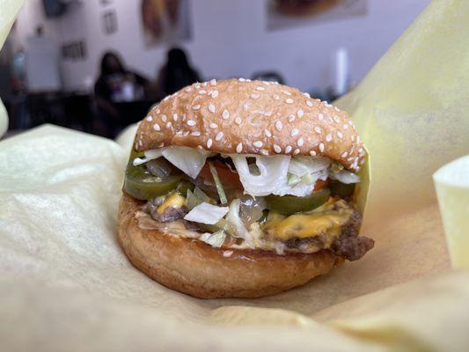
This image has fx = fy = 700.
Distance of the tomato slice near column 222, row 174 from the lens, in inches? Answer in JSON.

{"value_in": 13.0}

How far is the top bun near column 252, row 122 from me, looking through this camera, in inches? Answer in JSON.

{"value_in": 12.1}

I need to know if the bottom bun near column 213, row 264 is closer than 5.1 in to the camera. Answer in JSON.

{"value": false}

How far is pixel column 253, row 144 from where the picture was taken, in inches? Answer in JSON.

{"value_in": 12.0}

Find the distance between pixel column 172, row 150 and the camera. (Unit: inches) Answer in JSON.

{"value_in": 13.0}

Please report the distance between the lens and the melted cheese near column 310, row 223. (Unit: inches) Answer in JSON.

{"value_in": 12.7}

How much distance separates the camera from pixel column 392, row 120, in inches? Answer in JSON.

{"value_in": 13.9}

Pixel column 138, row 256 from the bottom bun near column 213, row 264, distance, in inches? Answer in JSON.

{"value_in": 1.4}

